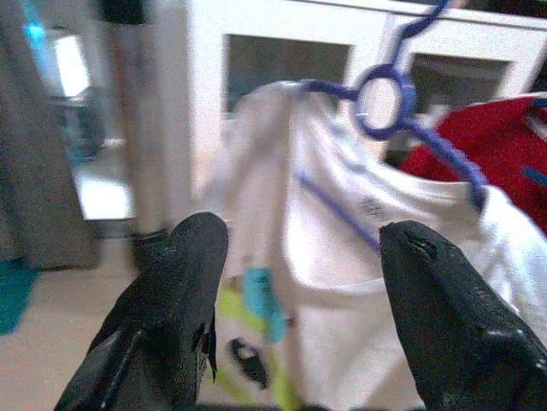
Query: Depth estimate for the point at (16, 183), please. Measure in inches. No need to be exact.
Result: 38 inches
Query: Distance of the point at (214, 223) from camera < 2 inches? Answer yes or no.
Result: No
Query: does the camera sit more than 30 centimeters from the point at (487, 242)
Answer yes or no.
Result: No
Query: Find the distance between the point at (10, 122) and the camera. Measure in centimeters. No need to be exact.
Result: 87 centimeters
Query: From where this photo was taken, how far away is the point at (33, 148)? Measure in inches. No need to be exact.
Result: 36 inches
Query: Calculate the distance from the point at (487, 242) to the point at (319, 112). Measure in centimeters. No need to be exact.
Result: 15 centimeters
